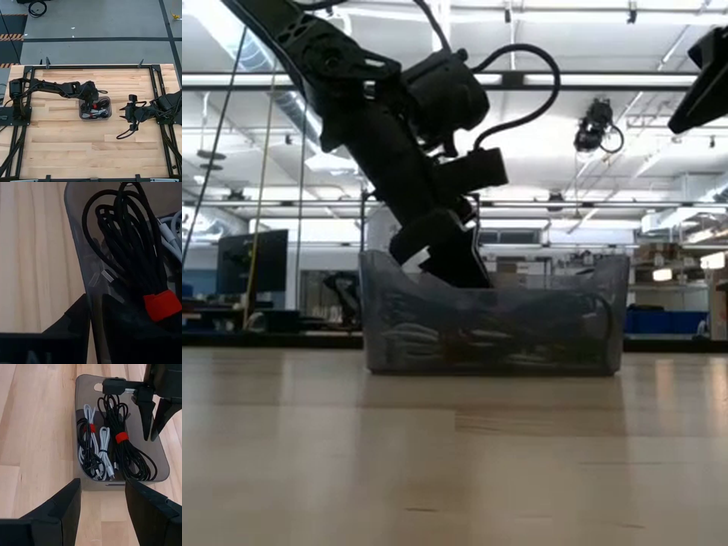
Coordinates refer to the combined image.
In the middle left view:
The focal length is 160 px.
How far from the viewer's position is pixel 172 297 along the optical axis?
0.107 m

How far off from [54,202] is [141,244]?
0.449ft

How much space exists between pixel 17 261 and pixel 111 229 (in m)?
0.130

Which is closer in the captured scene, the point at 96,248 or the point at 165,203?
the point at 96,248

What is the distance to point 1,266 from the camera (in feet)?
0.649

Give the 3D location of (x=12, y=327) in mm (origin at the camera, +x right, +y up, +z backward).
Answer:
(-86, -60, -173)

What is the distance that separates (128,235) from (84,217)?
0.110 feet

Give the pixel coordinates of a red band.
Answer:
[162,306]

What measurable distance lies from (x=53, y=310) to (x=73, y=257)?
0.199 ft

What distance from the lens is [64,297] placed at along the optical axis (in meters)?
0.169

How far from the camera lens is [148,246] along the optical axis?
0.115 meters

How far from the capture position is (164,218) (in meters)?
0.154

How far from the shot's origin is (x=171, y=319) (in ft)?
0.341

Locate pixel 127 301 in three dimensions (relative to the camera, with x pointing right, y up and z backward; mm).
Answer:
(28, -22, -127)

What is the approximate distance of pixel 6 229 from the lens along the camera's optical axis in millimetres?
211

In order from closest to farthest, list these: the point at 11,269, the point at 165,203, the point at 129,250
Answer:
the point at 129,250
the point at 165,203
the point at 11,269

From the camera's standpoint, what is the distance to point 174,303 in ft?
0.347

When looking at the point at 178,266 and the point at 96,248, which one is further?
the point at 178,266
